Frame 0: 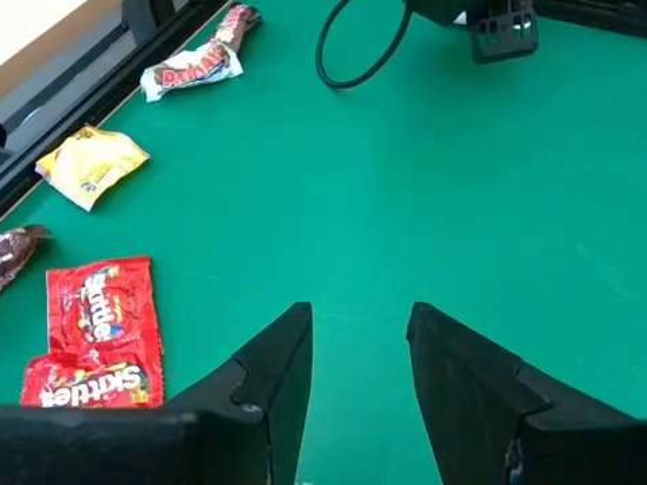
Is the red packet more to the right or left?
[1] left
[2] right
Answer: [1] left
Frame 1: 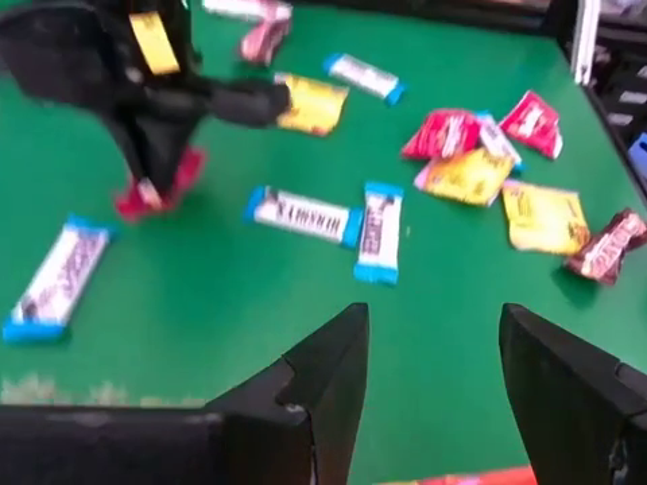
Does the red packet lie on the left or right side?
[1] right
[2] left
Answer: [1] right
